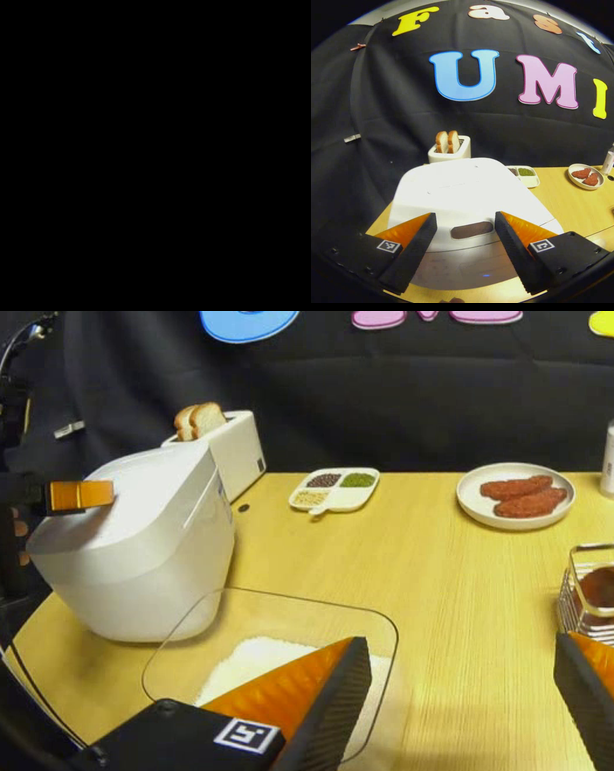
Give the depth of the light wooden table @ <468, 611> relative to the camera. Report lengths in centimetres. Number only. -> 39.4
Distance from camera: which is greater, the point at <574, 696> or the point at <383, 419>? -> point at <383, 419>
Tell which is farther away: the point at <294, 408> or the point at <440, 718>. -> point at <294, 408>
